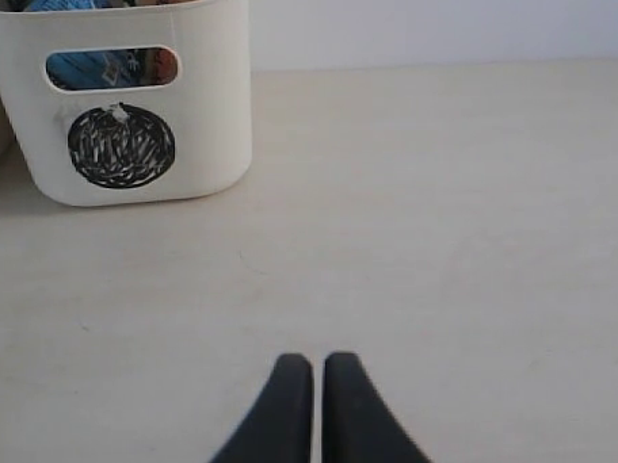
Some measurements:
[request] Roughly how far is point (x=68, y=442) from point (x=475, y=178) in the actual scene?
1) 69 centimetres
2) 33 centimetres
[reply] 2
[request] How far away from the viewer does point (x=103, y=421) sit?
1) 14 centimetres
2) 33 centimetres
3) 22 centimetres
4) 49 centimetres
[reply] 2
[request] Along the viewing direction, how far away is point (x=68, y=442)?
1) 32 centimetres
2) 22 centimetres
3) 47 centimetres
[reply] 1
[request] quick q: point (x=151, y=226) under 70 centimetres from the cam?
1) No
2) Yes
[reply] 2
